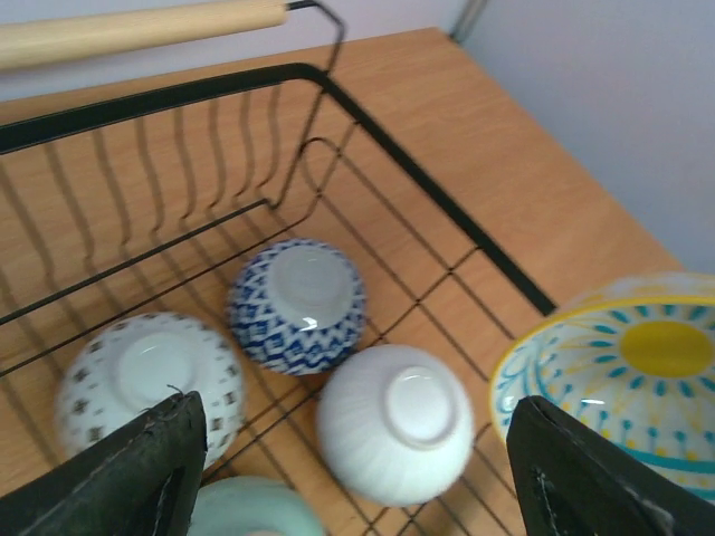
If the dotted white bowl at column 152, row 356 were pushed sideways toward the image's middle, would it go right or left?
right
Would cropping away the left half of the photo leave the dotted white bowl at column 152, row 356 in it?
no
